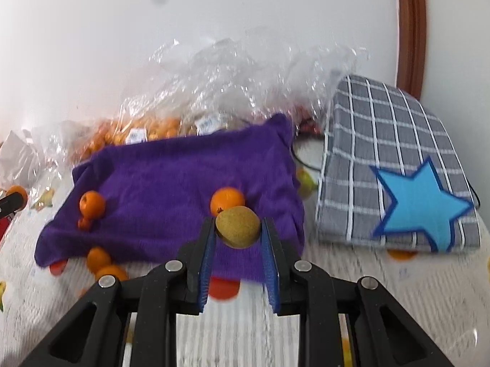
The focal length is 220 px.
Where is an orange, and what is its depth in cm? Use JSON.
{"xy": [228, 196], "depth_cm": 24.7}
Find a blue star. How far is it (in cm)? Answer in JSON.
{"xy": [420, 206], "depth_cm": 19.6}
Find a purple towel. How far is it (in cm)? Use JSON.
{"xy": [157, 187], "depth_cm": 32.1}
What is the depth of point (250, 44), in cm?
27.7
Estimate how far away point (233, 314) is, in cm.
17.1
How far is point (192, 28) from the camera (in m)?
0.396
